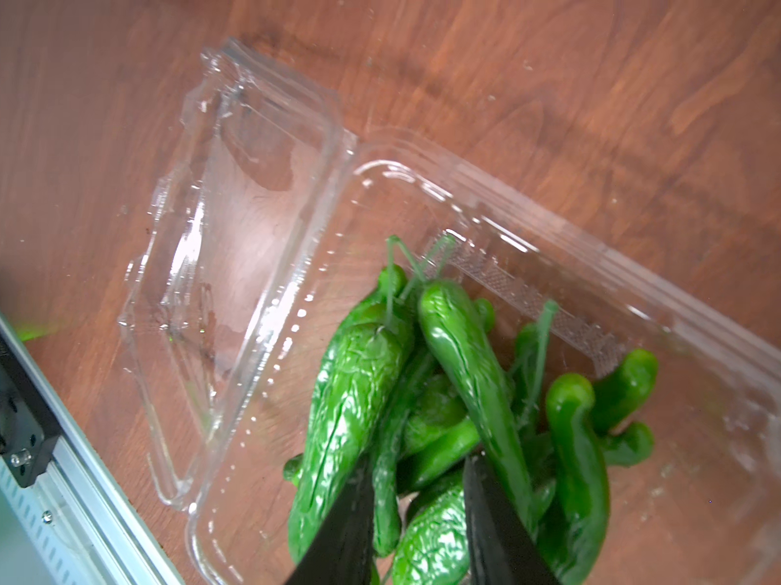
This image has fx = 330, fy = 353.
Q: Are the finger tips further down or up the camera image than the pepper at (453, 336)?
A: down
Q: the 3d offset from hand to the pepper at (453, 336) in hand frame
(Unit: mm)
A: right 7 millimeters, up 31 millimeters and forward 22 millimeters
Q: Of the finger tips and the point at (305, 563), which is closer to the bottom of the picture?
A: the point at (305, 563)
